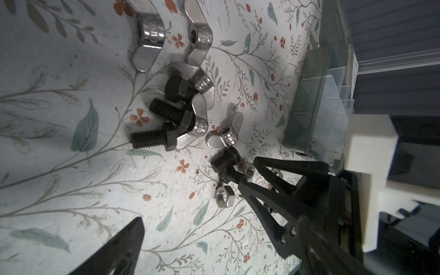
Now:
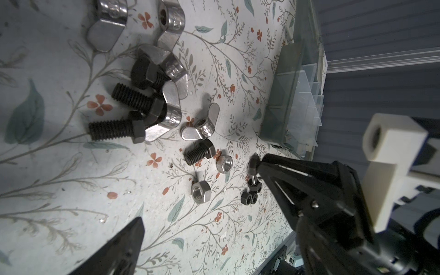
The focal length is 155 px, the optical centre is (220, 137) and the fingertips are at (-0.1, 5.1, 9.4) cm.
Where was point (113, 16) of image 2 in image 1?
[152, 41]
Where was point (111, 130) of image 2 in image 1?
[149, 139]
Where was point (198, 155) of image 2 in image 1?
[223, 161]
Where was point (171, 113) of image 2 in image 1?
[199, 123]
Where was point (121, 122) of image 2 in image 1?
[156, 132]
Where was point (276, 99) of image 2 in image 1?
[300, 105]
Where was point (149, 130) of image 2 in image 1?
[179, 139]
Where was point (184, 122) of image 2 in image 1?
[210, 130]
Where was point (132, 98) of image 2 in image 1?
[166, 110]
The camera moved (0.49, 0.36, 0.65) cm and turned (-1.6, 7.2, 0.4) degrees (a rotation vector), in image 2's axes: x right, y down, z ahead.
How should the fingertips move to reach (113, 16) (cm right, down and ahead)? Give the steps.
Match in image 1: (152, 41)
Lens distortion: small
Corrected for the turn = (152, 41) rotated by (1.6, -7.2, -0.4) degrees = (125, 29)
Disparity in y = 29 - 16 = 13 px
Pixels from centre = 29 - 137 = -108 px
Depth = (focal length * move down - pixels from centre * move ahead) / disparity = (155 * 0.36 - (-108) * 0.65) / 13 = (55.8 - (-70.2)) / 13 = 126 / 13 = 9.7 cm
Right of the camera ~ -6.7 cm
Down from the camera ~ -7.1 cm
Offset = (right, down, depth) - fingertips = (-6.7, -7.1, 9.7) - (-0.1, 5.1, 9.4) = (-6.6, -12.2, 0.3) cm
Would closing now pinch that exact spot? no
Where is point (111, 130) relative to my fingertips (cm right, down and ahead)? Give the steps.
Match in image 1: (149, 139)
Lens distortion: small
Corrected for the turn = (149, 139) rotated by (1.6, -7.2, -0.4) degrees = (124, 135)
Disparity in x = 124 - 111 = 13 px
Pixels from centre = 124 - 220 = -96 px
Depth = (focal length * move right - pixels from centre * move ahead) / disparity = (155 * 0.49 - (-96) * 0.65) / 13 = (75.95 - (-62.4)) / 13 = 138.35 / 13 = 10.6 cm
Right of the camera = (x - centre x) * depth / focal length = (111 - 220) * 10.6 / 155 = -7.5 cm
Down from the camera = (y - centre y) * depth / focal length = (130 - 137) * 10.6 / 155 = -0.5 cm
Offset = (right, down, depth) - fingertips = (-7.5, -0.5, 10.6) - (-0.1, 5.1, 9.4) = (-7.4, -5.6, 1.2) cm
Would closing now pinch that exact spot? no
